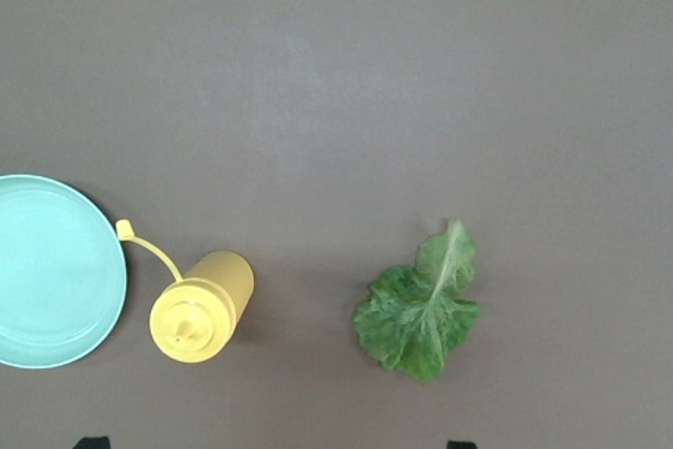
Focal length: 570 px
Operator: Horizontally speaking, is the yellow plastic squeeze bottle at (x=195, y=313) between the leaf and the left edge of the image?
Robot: yes
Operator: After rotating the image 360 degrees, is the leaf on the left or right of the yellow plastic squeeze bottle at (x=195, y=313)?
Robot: right
